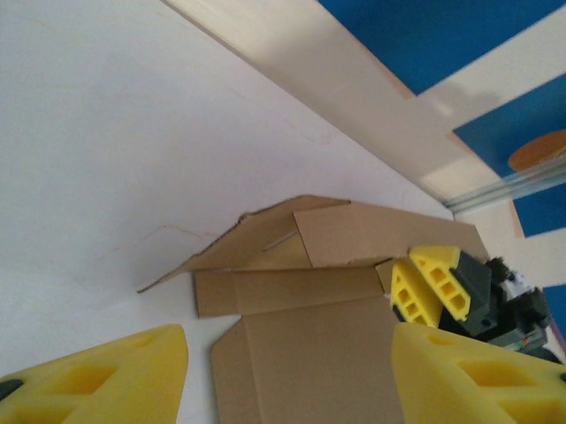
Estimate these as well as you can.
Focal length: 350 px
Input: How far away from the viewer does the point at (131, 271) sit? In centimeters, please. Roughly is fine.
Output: 29 centimeters
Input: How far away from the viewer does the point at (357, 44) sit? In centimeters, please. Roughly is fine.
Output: 50 centimeters
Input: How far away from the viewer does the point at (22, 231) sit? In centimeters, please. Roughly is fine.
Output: 25 centimeters
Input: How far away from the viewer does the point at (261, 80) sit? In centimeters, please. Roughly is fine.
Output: 52 centimeters
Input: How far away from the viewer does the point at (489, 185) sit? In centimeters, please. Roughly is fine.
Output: 82 centimeters
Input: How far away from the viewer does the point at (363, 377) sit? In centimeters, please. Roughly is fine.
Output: 43 centimeters
